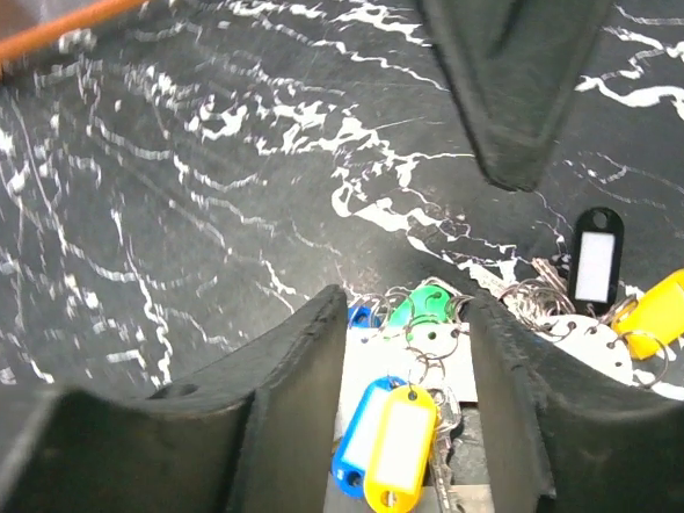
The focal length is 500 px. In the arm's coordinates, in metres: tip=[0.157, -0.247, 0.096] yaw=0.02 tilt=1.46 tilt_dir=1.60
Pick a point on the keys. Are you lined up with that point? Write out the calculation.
Keys: pixel (399, 449)
Spot straight below the gripper: (432, 380)
Gap right in the image ≈ -0.013 m
Gap up in the image ≈ -0.029 m
Image right, in the arm's axes = (cos(yaw), sin(yaw)) = (cos(0.02), sin(0.02)) = (1.000, 0.020)
Image up, in the arm's axes = (-sin(yaw), cos(yaw)) = (-0.020, 1.000)
Move = gap right × image right + gap up × image up = -0.013 × (1.000, 0.020) + (-0.029) × (-0.020, 1.000) = (-0.012, -0.029) m
Goal = tip + move = (0.157, -0.247) + (-0.012, -0.029) = (0.145, -0.276) m
Length of the move = √((-0.012)² + (-0.029)²) = 0.031 m
Lined up (within 0.02 m)? 0.031 ≥ 0.02, so no
